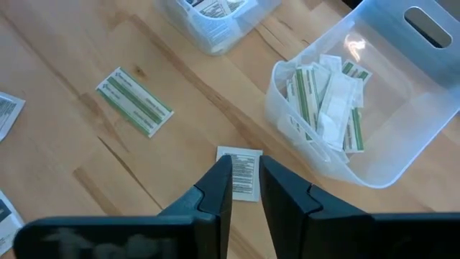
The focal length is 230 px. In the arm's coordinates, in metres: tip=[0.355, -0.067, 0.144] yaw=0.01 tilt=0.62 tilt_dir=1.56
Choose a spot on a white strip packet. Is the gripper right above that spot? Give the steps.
White strip packet: pixel (245, 157)
Spot straight below the gripper: (235, 180)
Offset right in the image ≈ 0.011 m
Offset up in the image ≈ 0.025 m
Image right, in the arm's axes = (cos(yaw), sin(yaw)) = (cos(0.01), sin(0.01)) = (1.000, 0.010)
Image up, in the arm's axes = (-sin(yaw), cos(yaw)) = (-0.010, 1.000)
Move = offset right · image right + offset up · image up = 0.011 · (1.000, 0.010) + 0.025 · (-0.010, 1.000) = (0.011, 0.025) m
Goal = tip + move = (0.355, -0.067) + (0.011, 0.025) = (0.366, -0.042) m
Length of the move = √(0.011² + 0.025²) = 0.027 m
Lined up (within 0.02 m)? 0.027 ≥ 0.02, so no
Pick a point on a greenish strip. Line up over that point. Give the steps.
Greenish strip: pixel (155, 118)
Spot straight below the gripper: (235, 180)
Offset right in the image ≈ -0.091 m
Offset up in the image ≈ 0.068 m
Image right, in the arm's axes = (cos(yaw), sin(yaw)) = (cos(0.01), sin(0.01)) = (1.000, 0.010)
Image up, in the arm's axes = (-sin(yaw), cos(yaw)) = (-0.010, 1.000)
Move = offset right · image right + offset up · image up = -0.091 · (1.000, 0.010) + 0.068 · (-0.010, 1.000) = (-0.092, 0.067) m
Goal = tip + move = (0.355, -0.067) + (-0.092, 0.067) = (0.263, 0.000) m
Length of the move = √((-0.092)² + 0.067²) = 0.114 m
Lined up to begin with (within 0.02 m)? 0.114 ≥ 0.02, so no
